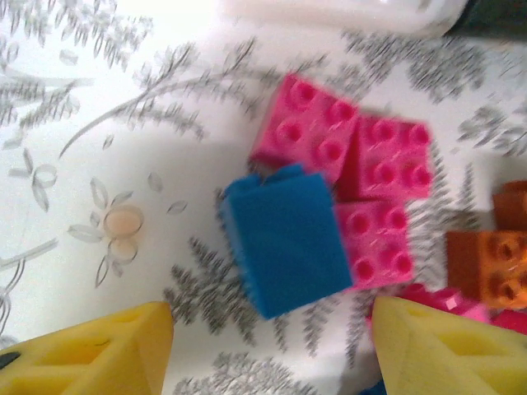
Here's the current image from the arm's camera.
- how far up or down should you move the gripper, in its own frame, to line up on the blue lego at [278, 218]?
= Up by 2.4 centimeters.
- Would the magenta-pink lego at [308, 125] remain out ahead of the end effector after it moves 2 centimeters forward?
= Yes.
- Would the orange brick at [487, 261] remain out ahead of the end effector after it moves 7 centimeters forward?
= No.
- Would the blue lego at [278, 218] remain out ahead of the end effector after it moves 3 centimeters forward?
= No.
